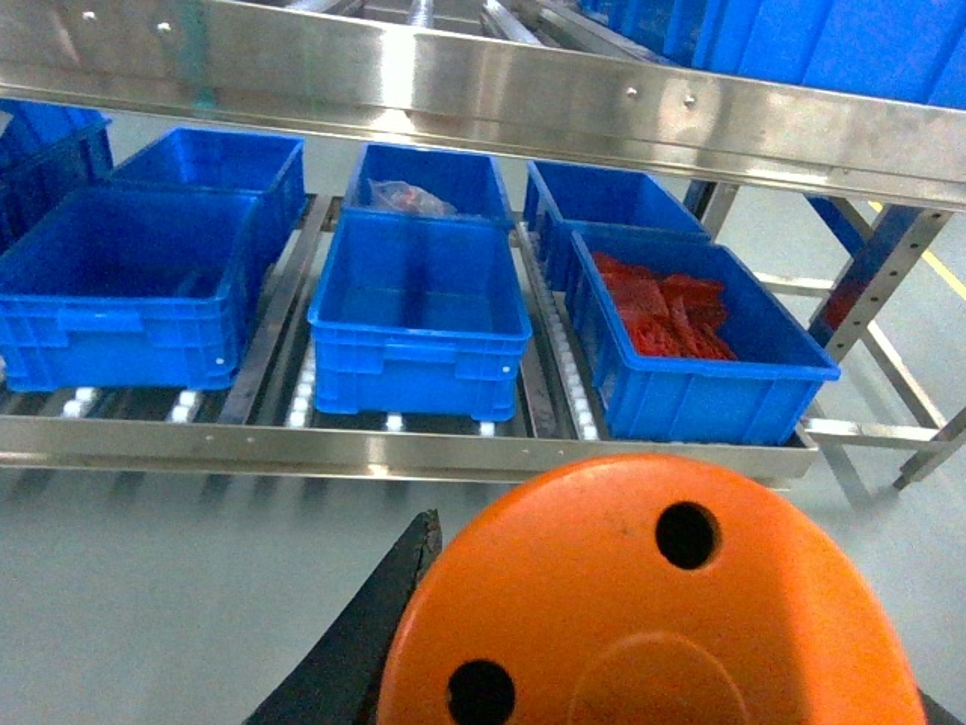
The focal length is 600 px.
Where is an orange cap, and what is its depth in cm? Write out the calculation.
Pixel: (648, 604)
Opposite edges: (417, 589), (871, 589)
Size in pixels = 871 - 417 = 454 px
Real size: about 5.5 cm
Depth = focal length * real size / size in pixels = 600 * 5.5 / 454 = 7.3 cm
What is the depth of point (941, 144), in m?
0.628
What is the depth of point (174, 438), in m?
0.861
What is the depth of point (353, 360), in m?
0.880
